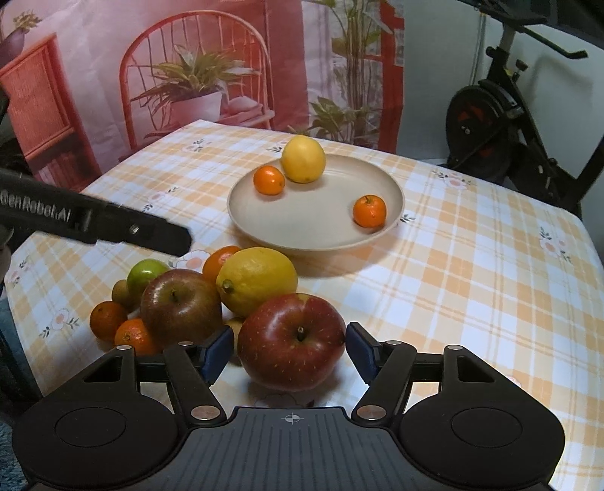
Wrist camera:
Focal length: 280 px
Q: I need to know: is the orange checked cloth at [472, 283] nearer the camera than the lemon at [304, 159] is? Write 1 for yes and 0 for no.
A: 1
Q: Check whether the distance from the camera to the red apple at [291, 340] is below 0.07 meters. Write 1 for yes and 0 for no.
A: 0
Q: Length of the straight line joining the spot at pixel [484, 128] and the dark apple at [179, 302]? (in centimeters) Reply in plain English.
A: Straight-line distance, the spot at pixel [484, 128] to the dark apple at [179, 302]: 131 centimeters.
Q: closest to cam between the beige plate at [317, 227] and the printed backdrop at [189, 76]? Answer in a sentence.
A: Between the beige plate at [317, 227] and the printed backdrop at [189, 76], the one closer to the camera is the beige plate.
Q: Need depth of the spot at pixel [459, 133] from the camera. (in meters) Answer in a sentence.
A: The spot at pixel [459, 133] is at a depth of 1.07 meters.
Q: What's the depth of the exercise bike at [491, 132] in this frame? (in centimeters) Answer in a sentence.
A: The depth of the exercise bike at [491, 132] is 86 centimeters.
